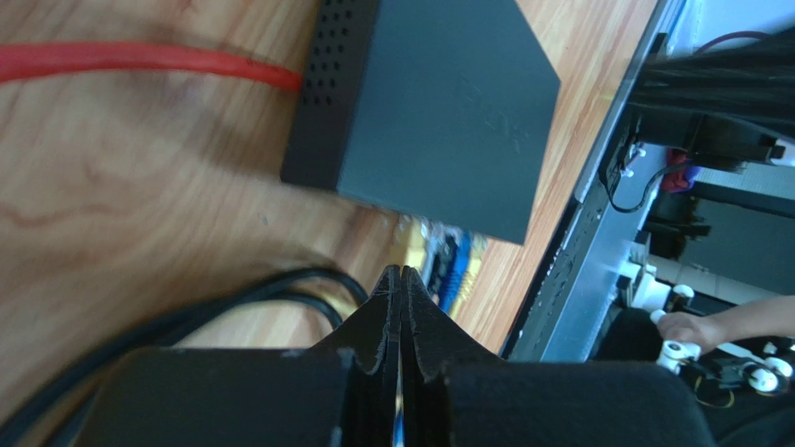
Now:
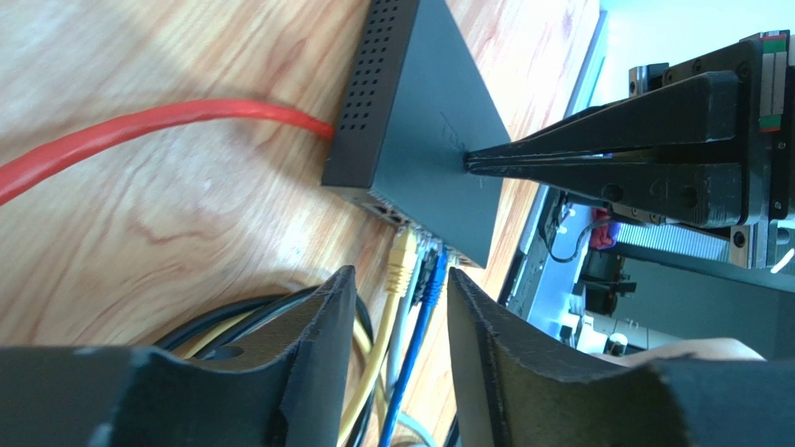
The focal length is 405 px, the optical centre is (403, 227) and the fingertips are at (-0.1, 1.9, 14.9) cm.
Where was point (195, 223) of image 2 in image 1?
[94, 195]
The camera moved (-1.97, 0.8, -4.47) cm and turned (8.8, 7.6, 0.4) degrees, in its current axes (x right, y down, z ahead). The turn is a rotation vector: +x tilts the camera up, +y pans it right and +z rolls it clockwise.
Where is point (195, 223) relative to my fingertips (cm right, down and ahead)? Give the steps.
Match in image 1: (94, 195)
Lens distortion: small
Corrected for the turn = (94, 195) rotated by (-8.8, -7.6, -0.4) degrees = (-1, 260)
Disparity in x = -1 - 195 = -196 px
Pixels from centre = -1 - 403 = -404 px
Depth = (focal length * move right - pixels from centre * move ahead) / disparity = (405 * (-1.97) - (-404) * (-4.47)) / (-196) = (-797.85 - 1805.88) / (-196) = -2603.73 / (-196) = 13.3 cm
Right of the camera = (x - centre x) * depth / focal length = (195 - 403) * 13.3 / 405 = -6.8 cm
Down from the camera = (y - centre y) * depth / focal length = (223 - 227) * 13.3 / 405 = -0.1 cm
From the fingertips = (right, down, depth) - fingertips = (-6.8, -0.1, 13.3) - (-0.1, 1.9, 14.9) = (-6.7, -2.0, -1.6) cm
Between the fingers? no
